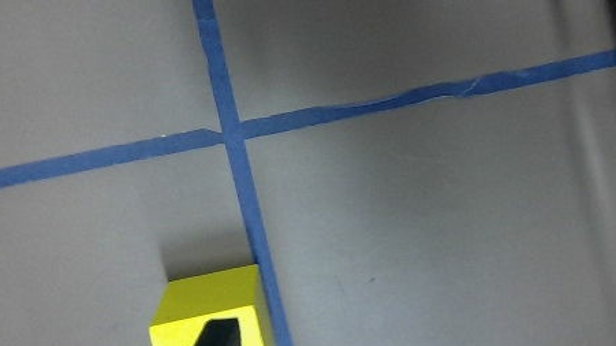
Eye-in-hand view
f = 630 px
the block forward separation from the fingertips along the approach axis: 15.6 cm
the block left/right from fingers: left: 9.0 cm
